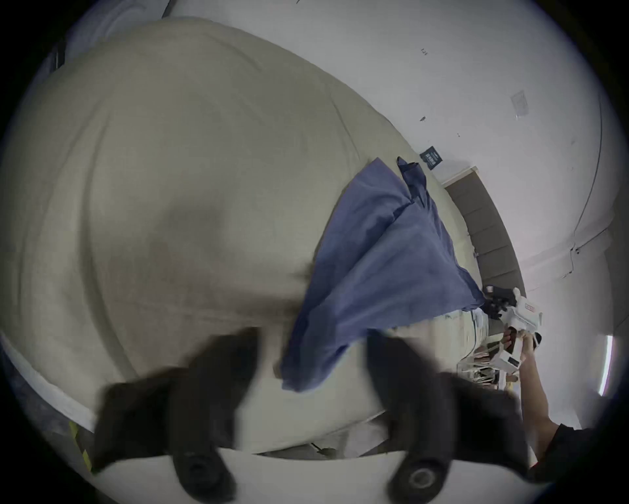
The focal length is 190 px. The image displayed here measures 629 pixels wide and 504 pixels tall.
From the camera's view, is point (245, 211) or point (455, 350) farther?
point (455, 350)

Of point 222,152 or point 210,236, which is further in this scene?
point 222,152

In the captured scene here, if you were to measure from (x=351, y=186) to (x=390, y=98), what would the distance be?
0.97 metres

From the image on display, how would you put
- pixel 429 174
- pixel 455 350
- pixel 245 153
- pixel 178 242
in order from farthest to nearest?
pixel 429 174, pixel 455 350, pixel 245 153, pixel 178 242

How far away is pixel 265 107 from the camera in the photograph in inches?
8.20

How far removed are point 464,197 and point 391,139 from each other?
0.89m

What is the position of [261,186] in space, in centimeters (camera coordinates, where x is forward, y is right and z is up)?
(16.7, -5.1, 6.4)

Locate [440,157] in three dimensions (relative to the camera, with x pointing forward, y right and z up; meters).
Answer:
(1.034, 0.912, 0.691)

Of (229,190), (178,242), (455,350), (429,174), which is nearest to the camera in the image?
(178,242)

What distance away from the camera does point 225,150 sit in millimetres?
153

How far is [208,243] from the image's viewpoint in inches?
4.90

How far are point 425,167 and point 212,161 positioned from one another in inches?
45.23

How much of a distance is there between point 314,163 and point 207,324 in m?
0.21

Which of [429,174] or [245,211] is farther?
[429,174]

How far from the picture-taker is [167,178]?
4.47 inches

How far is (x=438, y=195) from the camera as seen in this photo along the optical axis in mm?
772

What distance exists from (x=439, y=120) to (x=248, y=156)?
1.27 metres

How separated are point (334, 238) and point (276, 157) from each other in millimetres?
113

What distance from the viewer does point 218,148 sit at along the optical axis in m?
0.15

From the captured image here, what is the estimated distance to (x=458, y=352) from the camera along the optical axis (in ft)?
1.29

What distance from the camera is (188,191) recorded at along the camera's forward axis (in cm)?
12.3

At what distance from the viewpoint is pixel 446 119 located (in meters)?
0.76

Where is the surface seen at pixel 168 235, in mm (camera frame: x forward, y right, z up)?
(107, -106, 13)
